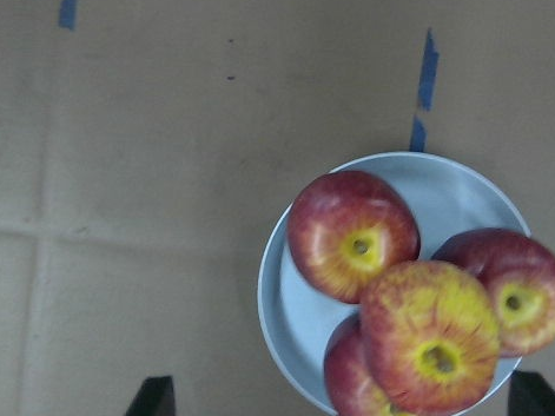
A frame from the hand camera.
Distance of the surface at (228, 308) relative to the surface at (182, 255) (centimeters)?
4.7 cm
Which object, the surface at (361, 378) or the surface at (206, 396), has more distance to the camera?
the surface at (206, 396)
Let me check the distance from the surface at (540, 129) to the surface at (106, 10). Report lengths in centimeters.
29.4 cm
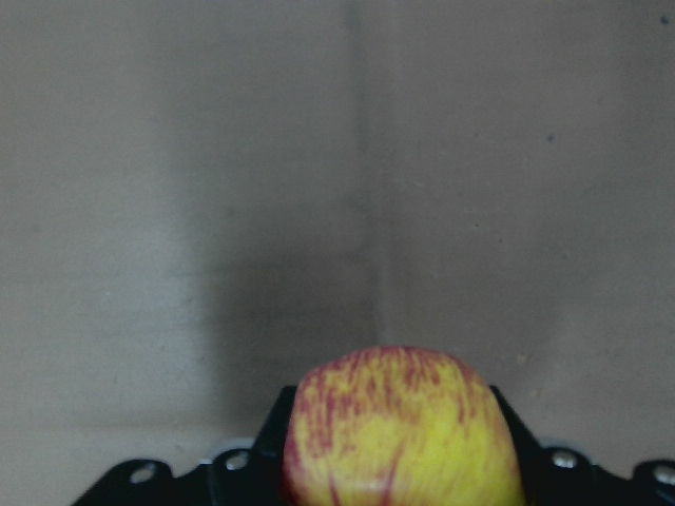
Distance of the surface at (185, 332) relative to the surface at (625, 26) (centimeters)?
16.4 cm
Which object, the surface at (219, 67) or the surface at (58, 429), has more distance to the camera?
the surface at (58, 429)
Let me check the distance from the surface at (58, 429) to the surface at (234, 263). Report lengths in centimeters.
9.7 cm
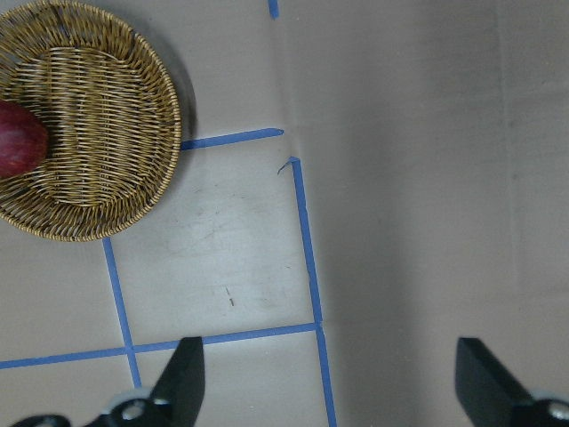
Distance of the surface at (194, 175) relative to the surface at (439, 114) (centimeters)?
28.4 cm
Let me check the distance from the surface at (550, 217) to the surface at (452, 15). Report lengths in centimeters.
25.1 cm
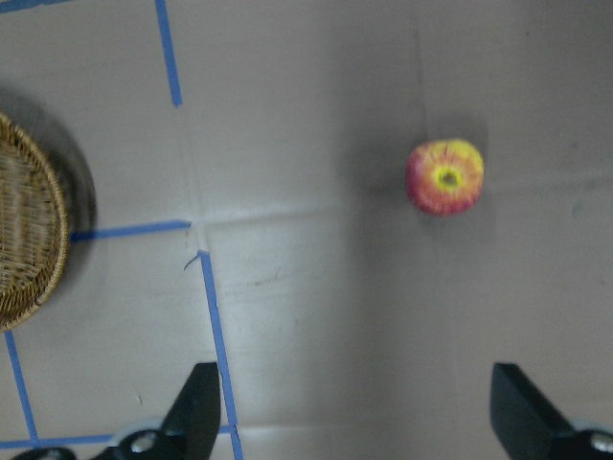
Distance of the surface at (564, 93) relative to the surface at (103, 316) (centimeters)?
50.9 cm
Let me check the distance from the surface at (392, 272) to the surface at (199, 218). Report lengths in centimeters.
20.2 cm
